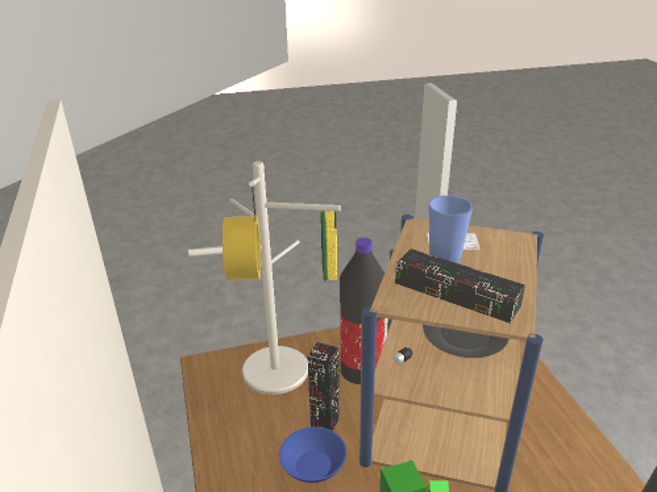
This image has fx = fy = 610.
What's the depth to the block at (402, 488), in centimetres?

Around 94.4 centimeters

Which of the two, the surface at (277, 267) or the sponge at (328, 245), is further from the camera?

The surface at (277, 267)

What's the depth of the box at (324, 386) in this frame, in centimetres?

Around 105.5 centimeters

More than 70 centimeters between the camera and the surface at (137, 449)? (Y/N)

Y

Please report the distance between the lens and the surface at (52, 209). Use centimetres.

Around 78.7 centimeters

